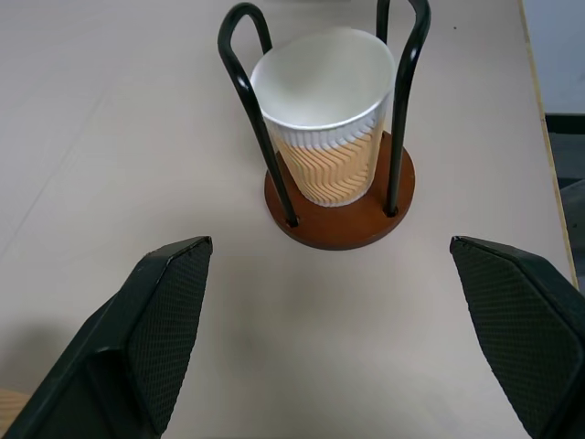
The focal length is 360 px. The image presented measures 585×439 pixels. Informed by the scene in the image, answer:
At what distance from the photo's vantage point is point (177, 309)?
3.09 inches

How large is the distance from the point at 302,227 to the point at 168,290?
175 mm

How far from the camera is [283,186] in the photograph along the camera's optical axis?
21.1 cm

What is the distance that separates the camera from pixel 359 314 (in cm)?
21.6

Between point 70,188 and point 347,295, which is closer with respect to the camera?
point 347,295

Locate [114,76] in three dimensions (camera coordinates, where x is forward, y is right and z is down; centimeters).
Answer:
(38.1, -19.0, -15.5)

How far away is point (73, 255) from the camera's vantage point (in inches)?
10.98

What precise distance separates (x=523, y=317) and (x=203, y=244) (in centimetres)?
7.6

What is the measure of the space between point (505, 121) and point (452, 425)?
0.212m

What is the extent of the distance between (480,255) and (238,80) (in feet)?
0.387

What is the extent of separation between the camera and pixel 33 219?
306 mm

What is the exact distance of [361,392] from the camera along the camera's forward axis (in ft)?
0.639

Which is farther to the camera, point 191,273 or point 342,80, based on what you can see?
point 342,80

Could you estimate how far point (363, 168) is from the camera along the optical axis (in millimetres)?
211

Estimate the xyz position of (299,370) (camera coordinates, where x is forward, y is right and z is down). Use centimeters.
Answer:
(20.4, 0.4, 8.5)

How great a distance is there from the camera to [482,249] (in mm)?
88

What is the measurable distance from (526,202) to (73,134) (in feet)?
1.285

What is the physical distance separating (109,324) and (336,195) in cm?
18.1

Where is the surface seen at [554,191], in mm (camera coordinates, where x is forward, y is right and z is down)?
(233, 171, -19)

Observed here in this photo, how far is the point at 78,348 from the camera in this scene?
5.9cm

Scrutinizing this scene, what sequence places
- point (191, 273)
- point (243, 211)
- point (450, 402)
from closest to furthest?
point (191, 273) < point (450, 402) < point (243, 211)

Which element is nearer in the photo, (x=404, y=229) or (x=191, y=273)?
(x=191, y=273)

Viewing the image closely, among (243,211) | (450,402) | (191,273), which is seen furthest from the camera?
(243,211)
